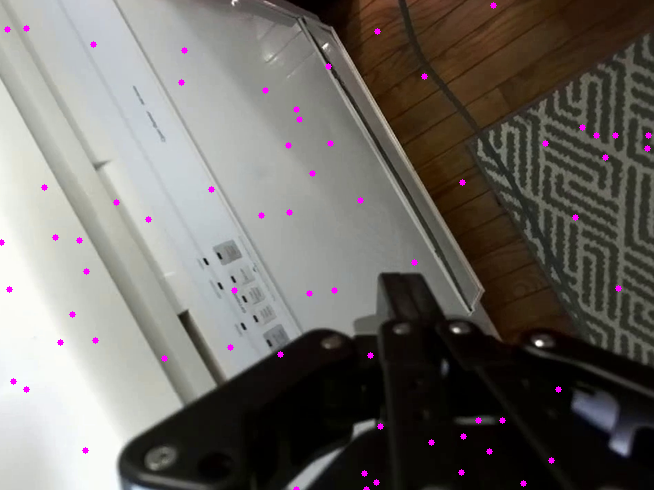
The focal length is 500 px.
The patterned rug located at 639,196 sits 99 cm from the camera.
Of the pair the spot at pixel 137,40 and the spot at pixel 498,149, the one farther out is the spot at pixel 498,149.
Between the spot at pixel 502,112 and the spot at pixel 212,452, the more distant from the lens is the spot at pixel 502,112.
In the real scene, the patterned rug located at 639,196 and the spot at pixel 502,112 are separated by 31 cm, point to point.
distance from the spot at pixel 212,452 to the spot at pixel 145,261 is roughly 27 cm
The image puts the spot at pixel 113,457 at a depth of 26 cm.
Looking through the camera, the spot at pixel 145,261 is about 33 cm away.
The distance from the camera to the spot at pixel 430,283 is 80 cm.
